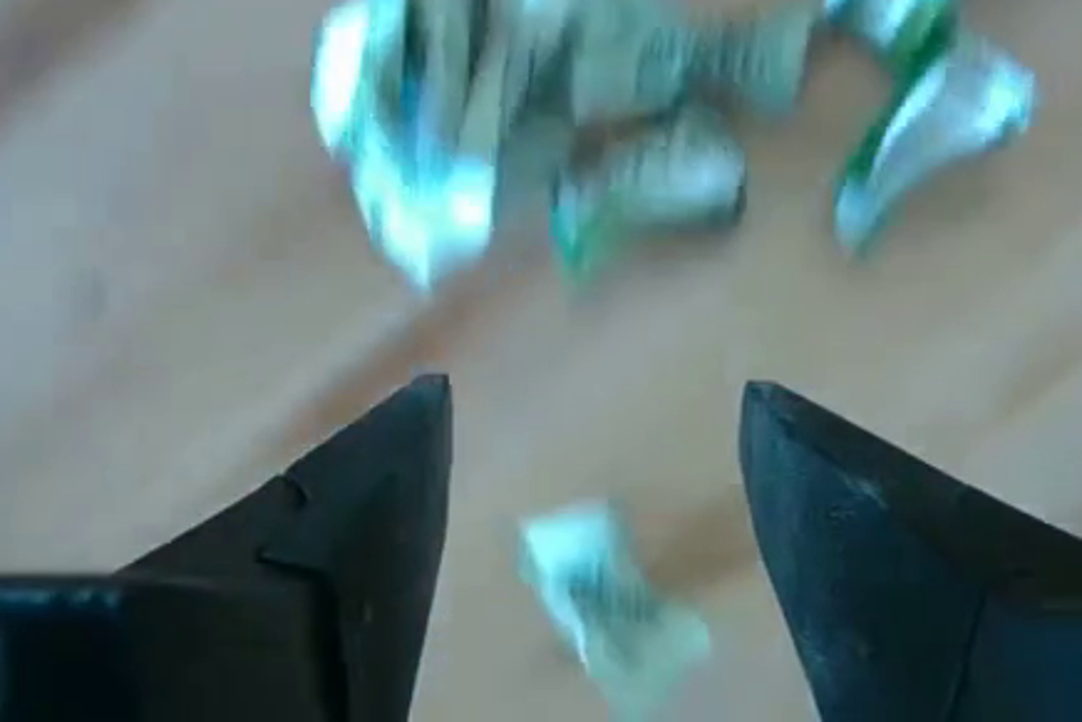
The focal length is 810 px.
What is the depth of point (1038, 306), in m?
0.22
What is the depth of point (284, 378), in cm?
19.2
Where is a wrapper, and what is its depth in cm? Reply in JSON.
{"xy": [636, 636], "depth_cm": 22.5}
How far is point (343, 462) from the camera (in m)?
0.08
